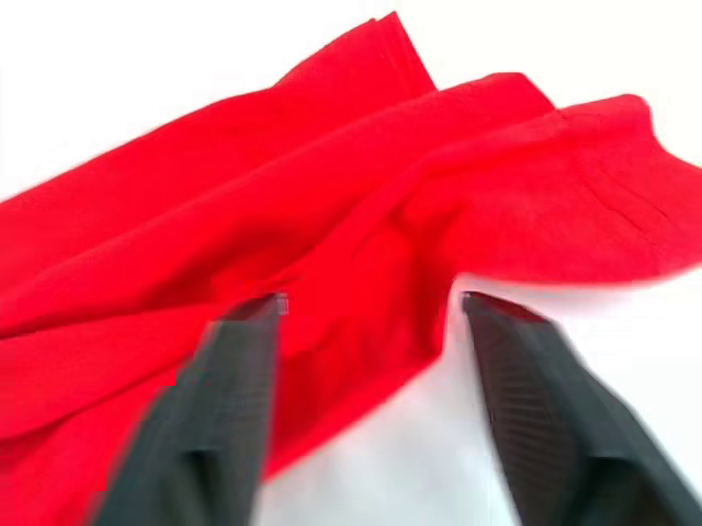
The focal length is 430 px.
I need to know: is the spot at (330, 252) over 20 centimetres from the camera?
No.
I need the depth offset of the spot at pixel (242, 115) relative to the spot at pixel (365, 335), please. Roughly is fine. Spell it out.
Three centimetres.
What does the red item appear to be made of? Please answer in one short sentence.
It appears to be made of soft fabric.
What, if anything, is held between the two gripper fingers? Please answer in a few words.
Nothing is clearly held.
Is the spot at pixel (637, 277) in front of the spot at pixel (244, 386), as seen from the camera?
No.
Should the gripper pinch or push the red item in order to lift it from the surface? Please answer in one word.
Pinch
